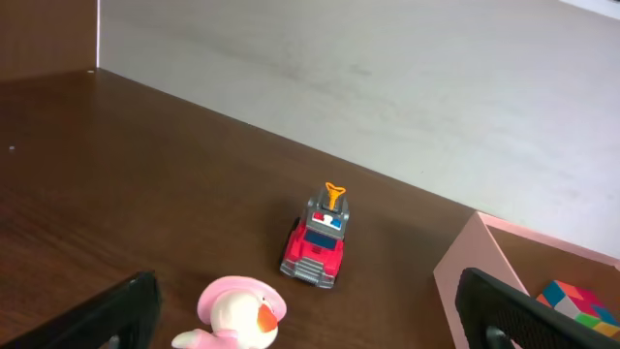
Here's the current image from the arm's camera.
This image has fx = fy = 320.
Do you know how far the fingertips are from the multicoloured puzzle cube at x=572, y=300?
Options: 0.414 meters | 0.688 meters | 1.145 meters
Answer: 0.414 meters
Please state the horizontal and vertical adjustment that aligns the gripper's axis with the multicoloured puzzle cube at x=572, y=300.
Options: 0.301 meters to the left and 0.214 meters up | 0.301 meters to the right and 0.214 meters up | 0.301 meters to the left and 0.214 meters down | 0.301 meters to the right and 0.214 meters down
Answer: 0.301 meters to the right and 0.214 meters down
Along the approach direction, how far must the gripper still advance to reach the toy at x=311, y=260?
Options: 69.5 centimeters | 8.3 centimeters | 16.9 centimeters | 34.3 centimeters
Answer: 16.9 centimeters
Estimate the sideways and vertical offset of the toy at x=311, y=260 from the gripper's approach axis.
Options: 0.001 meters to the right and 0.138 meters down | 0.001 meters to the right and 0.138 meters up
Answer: 0.001 meters to the right and 0.138 meters down
